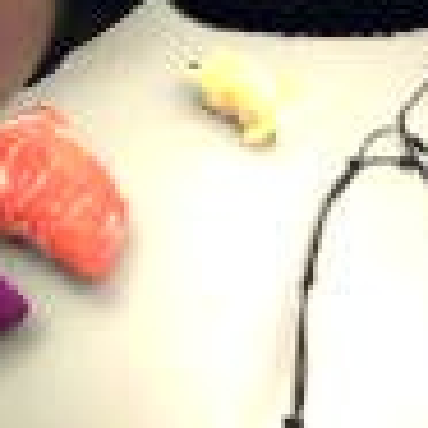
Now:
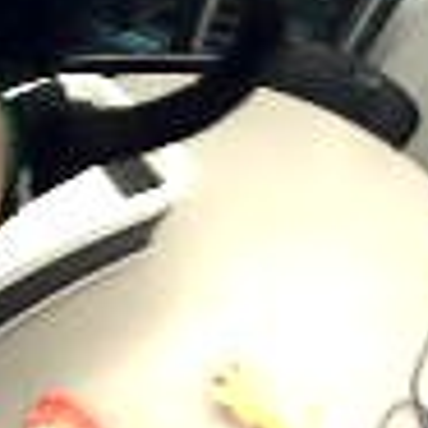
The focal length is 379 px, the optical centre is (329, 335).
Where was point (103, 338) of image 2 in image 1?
[101, 58]
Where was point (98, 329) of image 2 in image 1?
[97, 53]
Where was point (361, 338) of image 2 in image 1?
[349, 74]
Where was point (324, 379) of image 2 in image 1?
[309, 93]
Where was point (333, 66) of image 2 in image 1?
out of view
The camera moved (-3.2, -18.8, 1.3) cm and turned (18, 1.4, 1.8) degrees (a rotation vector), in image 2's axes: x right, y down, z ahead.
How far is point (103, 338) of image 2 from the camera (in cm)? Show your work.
Same point in image 1: (101, 58)
Lens distortion: too large to triangulate
Depth ≈ 33.0 cm
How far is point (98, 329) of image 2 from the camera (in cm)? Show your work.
Same point in image 1: (97, 53)
Lens distortion: too large to triangulate
Depth ≈ 33.2 cm
